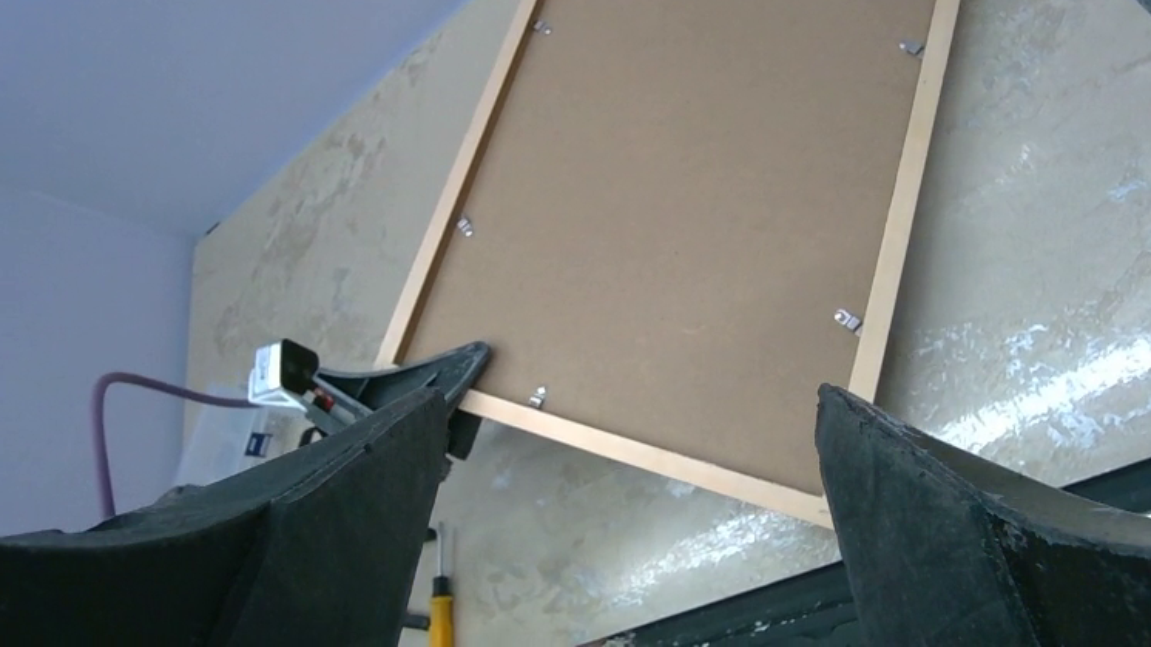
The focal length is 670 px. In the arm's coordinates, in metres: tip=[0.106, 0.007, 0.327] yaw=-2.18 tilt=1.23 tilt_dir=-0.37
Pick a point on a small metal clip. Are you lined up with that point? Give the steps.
Small metal clip: pixel (852, 323)
Going straight down, the gripper lands at: (927, 478)
Offset right in the image: about -0.022 m
Offset up in the image: about 0.089 m
Image right, in the arm's axes = (cos(yaw), sin(yaw)) = (cos(-2.18), sin(-2.18)) = (-0.572, -0.820)
Image up, in the arm's axes = (-sin(yaw), cos(yaw)) = (0.820, -0.572)
Move = offset right * image right + offset up * image up = -0.022 * (-0.572, -0.820) + 0.089 * (0.820, -0.572) = (0.086, -0.033) m
Goal = tip + move = (0.106, 0.007) + (0.086, -0.033) = (0.192, -0.026) m
Length of the move = sqrt(0.086^2 + (-0.033)^2) = 0.092 m
Lined up (within 0.02 m)? 0.092 >= 0.02, so no
